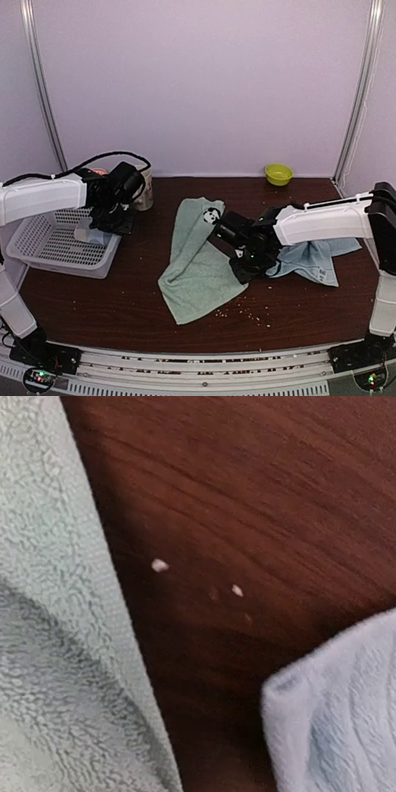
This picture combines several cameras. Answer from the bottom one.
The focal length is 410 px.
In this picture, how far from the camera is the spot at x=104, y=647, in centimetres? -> Estimated at 8 cm.
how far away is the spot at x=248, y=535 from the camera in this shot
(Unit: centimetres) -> The spot at x=248, y=535 sits about 11 cm away.
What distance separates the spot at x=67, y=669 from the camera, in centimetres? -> Depth: 8 cm.
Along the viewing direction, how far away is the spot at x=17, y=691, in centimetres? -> It's roughly 8 cm from the lens.
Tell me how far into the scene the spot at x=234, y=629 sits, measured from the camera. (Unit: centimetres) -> The depth is 11 cm.
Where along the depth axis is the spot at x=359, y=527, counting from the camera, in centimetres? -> Looks like 11 cm.
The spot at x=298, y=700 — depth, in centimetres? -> The spot at x=298, y=700 sits about 10 cm away.
